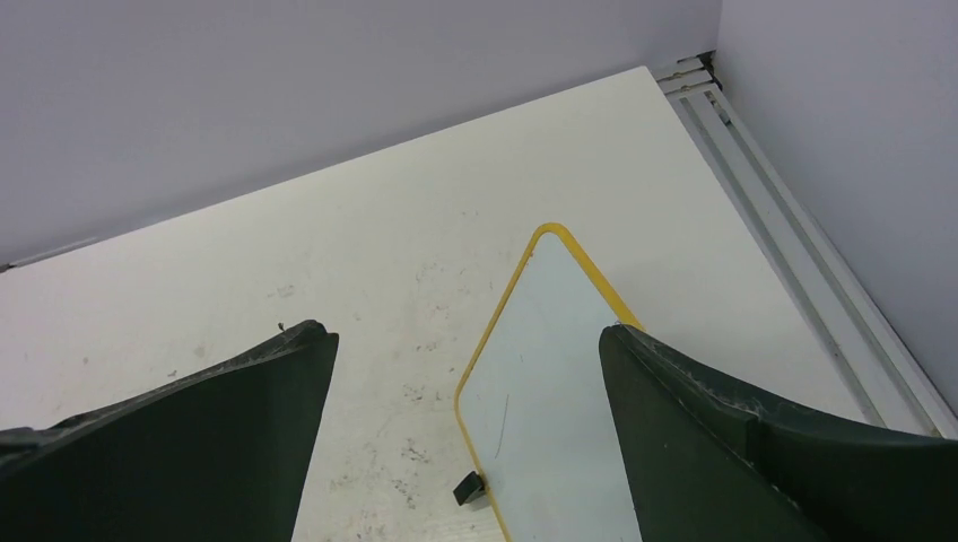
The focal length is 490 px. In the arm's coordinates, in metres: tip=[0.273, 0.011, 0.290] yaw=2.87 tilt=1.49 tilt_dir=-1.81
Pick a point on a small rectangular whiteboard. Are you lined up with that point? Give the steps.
Small rectangular whiteboard: at (533, 412)
Where the gripper would land, going straight down: (559, 471)
Offset right in the image ≈ -0.014 m
Offset up in the image ≈ 0.039 m
Image right, in the arm's axes = (cos(yaw), sin(yaw)) = (cos(2.87), sin(2.87)) = (-0.963, 0.268)
Image up, in the arm's axes = (-sin(yaw), cos(yaw)) = (-0.268, -0.963)
Move = offset right * image right + offset up * image up = -0.014 * (-0.963, 0.268) + 0.039 * (-0.268, -0.963) = (0.003, -0.041) m
Goal = tip + move = (0.273, 0.011) + (0.003, -0.041) = (0.276, -0.030) m
Length of the move = sqrt(0.003^2 + (-0.041)^2) = 0.041 m
Lined up (within 0.02 m)? 0.041 >= 0.02, so no
